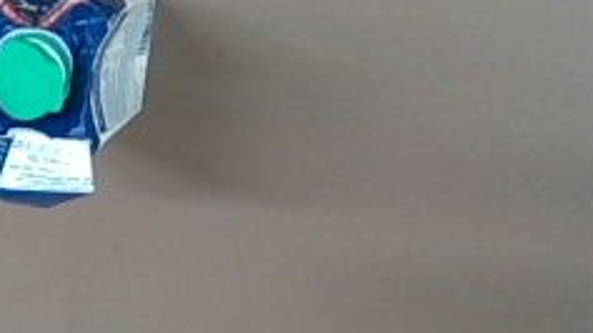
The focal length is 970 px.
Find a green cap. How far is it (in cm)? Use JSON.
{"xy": [33, 63], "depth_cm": 35.8}
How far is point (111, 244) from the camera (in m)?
0.584
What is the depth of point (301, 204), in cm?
58.0
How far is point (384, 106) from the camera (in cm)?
57.0
